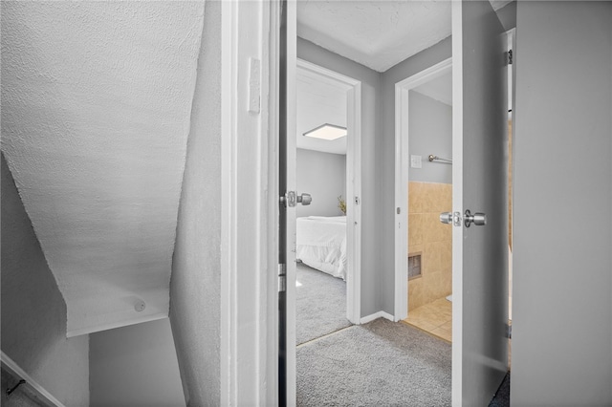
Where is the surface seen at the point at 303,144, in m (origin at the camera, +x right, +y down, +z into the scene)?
(-0.05, -1.19, 5.42)

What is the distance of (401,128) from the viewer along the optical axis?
219cm

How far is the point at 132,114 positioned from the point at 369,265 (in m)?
1.93

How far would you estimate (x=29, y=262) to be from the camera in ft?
3.27

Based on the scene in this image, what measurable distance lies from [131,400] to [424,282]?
242 cm

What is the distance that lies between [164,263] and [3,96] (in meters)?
0.95

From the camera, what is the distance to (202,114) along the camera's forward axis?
2.57 feet

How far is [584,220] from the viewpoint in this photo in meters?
0.94

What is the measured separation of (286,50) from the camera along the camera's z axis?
2.91 feet

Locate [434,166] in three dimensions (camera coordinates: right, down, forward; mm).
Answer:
(1255, -359, 2605)

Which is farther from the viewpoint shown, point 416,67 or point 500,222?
point 416,67

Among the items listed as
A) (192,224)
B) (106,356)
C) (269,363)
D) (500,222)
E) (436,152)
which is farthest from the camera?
(436,152)

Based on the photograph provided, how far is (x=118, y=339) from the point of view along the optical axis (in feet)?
5.39

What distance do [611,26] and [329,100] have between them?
2410mm

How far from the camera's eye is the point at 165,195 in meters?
1.11

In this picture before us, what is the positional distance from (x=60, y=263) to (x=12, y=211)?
0.45 m

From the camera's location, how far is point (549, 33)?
995 mm

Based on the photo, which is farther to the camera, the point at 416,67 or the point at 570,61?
the point at 416,67

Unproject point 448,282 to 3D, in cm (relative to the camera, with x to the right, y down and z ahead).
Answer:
(149, 82, 279)

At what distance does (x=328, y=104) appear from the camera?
320 centimetres

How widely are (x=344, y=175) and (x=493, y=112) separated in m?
5.34

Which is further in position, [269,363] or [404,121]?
[404,121]

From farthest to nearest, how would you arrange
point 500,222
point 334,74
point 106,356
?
point 334,74 → point 106,356 → point 500,222
